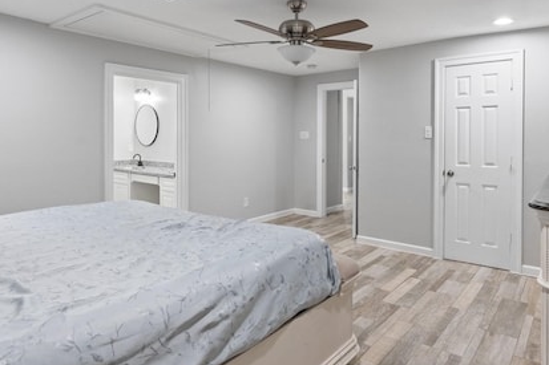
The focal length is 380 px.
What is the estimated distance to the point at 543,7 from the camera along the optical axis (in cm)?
284

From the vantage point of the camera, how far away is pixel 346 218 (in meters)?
6.10

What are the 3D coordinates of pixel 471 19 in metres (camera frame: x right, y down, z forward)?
(1.72, -1.43, 3.15)

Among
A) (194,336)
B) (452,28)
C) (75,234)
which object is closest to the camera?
(194,336)

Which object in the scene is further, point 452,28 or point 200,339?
point 452,28

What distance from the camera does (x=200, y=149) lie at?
4918mm

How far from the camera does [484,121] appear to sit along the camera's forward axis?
12.3 ft

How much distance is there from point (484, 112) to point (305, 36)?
2201 mm

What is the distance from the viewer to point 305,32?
2.66 metres

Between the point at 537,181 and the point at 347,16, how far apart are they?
237cm

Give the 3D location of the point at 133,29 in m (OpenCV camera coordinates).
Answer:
(-1.34, -1.46, 3.55)

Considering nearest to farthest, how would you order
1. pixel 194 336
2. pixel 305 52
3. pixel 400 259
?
pixel 194 336 → pixel 305 52 → pixel 400 259

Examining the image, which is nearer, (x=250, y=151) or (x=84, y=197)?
(x=84, y=197)

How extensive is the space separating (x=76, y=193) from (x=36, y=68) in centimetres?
120

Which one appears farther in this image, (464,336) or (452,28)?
(452,28)

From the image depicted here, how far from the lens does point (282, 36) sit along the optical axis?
2.72 m

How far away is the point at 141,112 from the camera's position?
5984 mm

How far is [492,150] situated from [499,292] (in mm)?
1361

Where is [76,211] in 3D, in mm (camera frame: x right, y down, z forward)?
(-1394, 194, 2767)

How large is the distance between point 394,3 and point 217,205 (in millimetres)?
3380

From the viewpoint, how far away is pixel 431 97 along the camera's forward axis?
402cm

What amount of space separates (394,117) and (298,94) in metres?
2.20

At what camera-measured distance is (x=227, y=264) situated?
1650mm
